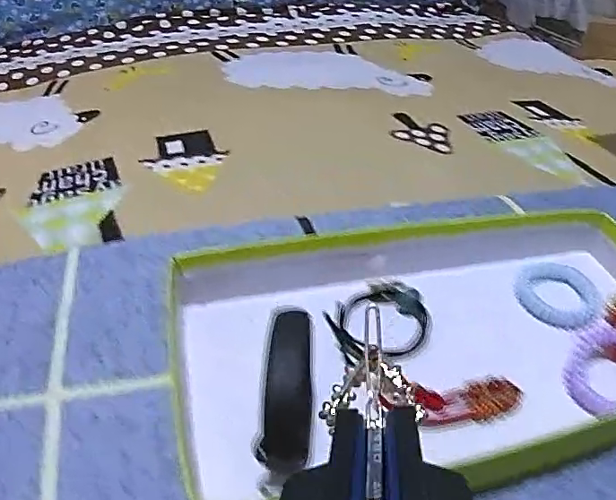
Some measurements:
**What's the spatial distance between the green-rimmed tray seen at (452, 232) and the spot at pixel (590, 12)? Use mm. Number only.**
1081

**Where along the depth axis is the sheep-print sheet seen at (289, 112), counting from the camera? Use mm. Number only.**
747

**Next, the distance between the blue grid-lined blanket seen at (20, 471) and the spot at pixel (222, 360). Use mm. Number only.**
116

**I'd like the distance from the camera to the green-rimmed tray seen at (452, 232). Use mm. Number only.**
322

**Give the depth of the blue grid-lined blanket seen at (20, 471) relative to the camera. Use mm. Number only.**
210

